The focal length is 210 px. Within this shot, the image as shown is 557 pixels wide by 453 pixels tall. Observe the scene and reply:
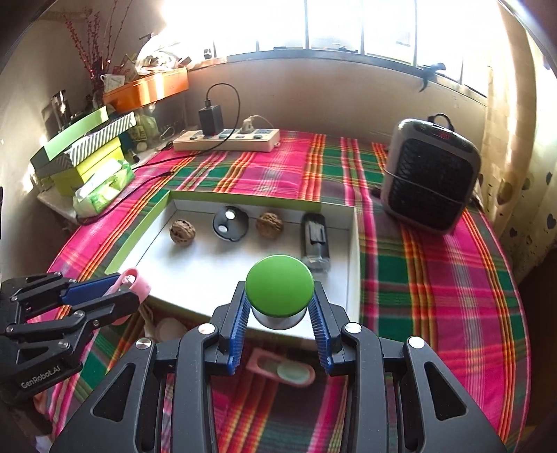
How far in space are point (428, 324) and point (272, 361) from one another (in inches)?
5.89

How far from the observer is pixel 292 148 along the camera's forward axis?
41.5 centimetres

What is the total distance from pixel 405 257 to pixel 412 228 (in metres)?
0.056

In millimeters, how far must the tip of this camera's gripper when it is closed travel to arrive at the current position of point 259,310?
37

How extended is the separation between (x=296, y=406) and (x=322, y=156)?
389 mm

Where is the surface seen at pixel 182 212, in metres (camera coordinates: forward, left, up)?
(0.281, 0.133, 0.030)

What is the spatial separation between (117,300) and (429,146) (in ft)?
1.012

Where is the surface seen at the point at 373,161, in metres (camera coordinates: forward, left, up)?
(0.377, -0.190, 0.144)

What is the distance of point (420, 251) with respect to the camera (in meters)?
0.215

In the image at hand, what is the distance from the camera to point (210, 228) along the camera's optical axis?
255 mm

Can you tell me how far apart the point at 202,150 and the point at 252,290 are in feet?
1.426

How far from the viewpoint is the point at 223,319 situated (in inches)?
3.41

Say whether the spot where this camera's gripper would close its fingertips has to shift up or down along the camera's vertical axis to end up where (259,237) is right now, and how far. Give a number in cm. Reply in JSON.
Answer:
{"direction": "up", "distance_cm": 3.2}

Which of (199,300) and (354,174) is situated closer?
(199,300)

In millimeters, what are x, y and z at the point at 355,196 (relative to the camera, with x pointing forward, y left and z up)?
(288, -113, 53)

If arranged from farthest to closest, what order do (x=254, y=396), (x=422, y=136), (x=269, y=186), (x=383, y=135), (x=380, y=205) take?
(x=383, y=135)
(x=269, y=186)
(x=380, y=205)
(x=422, y=136)
(x=254, y=396)

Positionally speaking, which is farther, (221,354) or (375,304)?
(375,304)

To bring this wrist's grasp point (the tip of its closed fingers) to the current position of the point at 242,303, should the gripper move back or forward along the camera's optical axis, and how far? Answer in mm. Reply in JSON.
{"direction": "back", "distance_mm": 31}

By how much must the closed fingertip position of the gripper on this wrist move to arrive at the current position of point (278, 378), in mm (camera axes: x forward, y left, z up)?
(-6, 0, -63)

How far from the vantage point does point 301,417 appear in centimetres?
11.5

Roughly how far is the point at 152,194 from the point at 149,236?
0.128 meters

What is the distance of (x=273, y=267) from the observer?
4.15 inches

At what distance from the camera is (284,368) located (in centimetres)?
12.7

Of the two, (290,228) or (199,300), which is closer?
(199,300)

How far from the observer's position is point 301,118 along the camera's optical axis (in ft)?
1.713

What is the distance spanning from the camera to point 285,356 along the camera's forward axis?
0.152 m

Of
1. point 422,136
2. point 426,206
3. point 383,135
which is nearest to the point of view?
point 422,136
